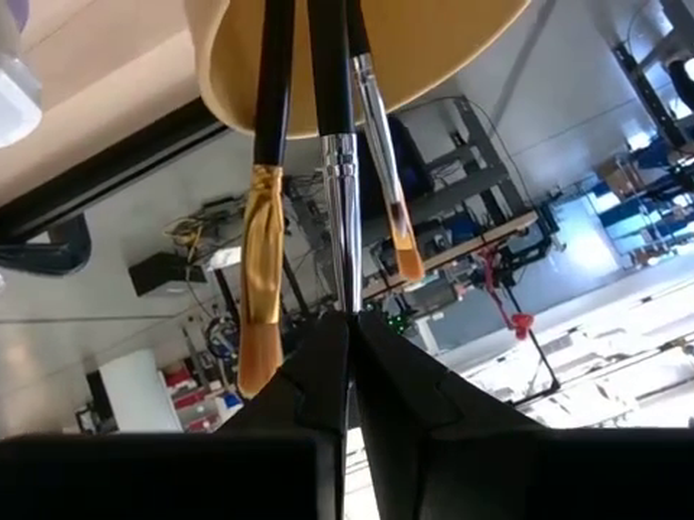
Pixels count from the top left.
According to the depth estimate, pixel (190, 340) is 5.57 m from the camera.
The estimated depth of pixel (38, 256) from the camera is 0.30 m.
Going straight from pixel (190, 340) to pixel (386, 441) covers 5.89 m.
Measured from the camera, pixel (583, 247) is 4.65 m away.
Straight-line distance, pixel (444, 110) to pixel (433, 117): 0.08 m.
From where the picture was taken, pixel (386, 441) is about 0.08 m away.
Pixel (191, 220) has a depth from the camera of 2.75 m.
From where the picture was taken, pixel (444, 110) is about 2.74 m away.
